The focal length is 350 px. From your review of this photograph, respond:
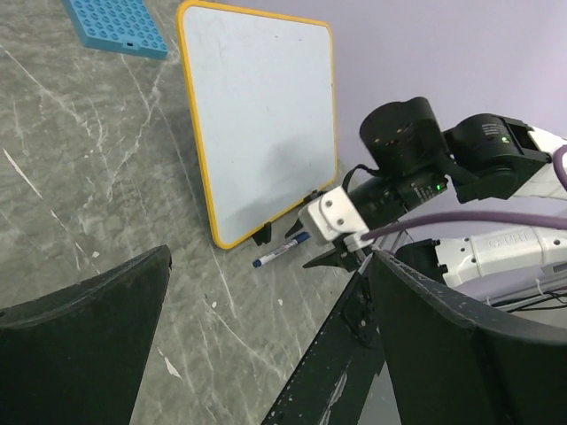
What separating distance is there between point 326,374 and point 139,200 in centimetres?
33.7

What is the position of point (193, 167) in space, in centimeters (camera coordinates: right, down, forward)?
(-12.7, -6.7, 49.7)

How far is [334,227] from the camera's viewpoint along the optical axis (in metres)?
0.318

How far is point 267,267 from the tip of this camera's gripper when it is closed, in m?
0.357

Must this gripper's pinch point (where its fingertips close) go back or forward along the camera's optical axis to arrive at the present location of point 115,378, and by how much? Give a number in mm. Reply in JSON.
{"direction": "back", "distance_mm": 48}

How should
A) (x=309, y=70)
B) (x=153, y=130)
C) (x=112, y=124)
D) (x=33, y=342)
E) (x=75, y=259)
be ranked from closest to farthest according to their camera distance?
(x=33, y=342) → (x=75, y=259) → (x=112, y=124) → (x=153, y=130) → (x=309, y=70)

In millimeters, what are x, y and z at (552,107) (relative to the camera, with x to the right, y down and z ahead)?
(491, -195, 623)

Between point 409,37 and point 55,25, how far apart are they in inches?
24.03

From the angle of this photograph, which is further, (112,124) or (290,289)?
(290,289)

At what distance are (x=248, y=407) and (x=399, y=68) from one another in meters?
0.678

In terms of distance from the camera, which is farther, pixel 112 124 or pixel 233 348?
pixel 112 124

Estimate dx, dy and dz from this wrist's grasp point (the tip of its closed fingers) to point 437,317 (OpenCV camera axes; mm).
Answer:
(43, 7, -67)

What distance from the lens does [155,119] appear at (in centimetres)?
49.4

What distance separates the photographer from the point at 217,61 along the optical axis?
38.5cm

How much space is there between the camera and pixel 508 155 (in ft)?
1.046

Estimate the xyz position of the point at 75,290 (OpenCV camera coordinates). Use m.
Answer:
(-0.056, 0.020, 0.092)

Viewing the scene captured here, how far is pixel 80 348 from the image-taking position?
0.273ft

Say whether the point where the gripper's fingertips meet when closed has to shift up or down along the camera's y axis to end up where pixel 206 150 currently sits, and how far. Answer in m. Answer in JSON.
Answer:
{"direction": "up", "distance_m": 0.089}

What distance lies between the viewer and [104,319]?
9.4 centimetres

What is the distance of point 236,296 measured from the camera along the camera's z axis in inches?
17.37

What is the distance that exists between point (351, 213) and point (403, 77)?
1.711ft

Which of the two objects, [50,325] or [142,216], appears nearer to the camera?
[50,325]

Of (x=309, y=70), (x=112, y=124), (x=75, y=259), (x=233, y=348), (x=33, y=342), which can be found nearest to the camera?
(x=33, y=342)

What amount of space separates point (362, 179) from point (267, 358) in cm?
52.2

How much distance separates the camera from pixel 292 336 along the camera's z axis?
470 millimetres

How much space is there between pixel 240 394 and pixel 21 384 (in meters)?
0.358

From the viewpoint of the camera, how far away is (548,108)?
62.6cm
